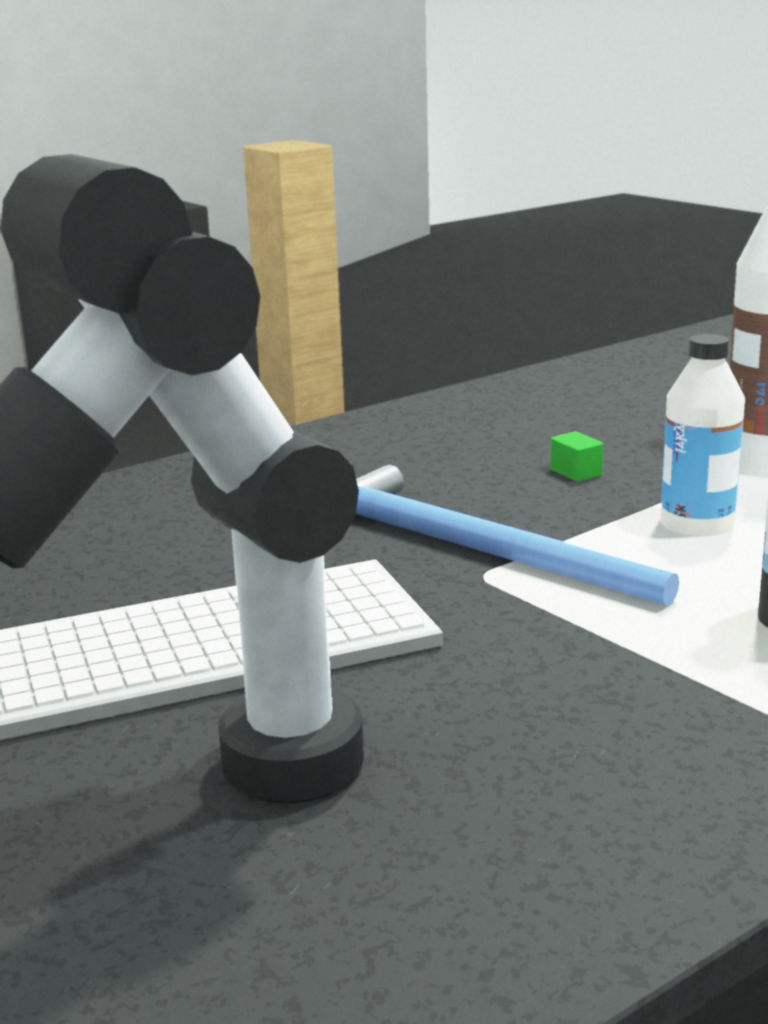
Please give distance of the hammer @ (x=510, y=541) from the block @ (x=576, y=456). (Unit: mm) 194
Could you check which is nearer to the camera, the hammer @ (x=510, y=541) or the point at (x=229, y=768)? point at (x=229, y=768)
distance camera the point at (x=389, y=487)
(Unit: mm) 1139
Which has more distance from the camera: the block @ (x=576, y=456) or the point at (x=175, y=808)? block @ (x=576, y=456)
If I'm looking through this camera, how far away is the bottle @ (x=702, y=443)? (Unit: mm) 1025
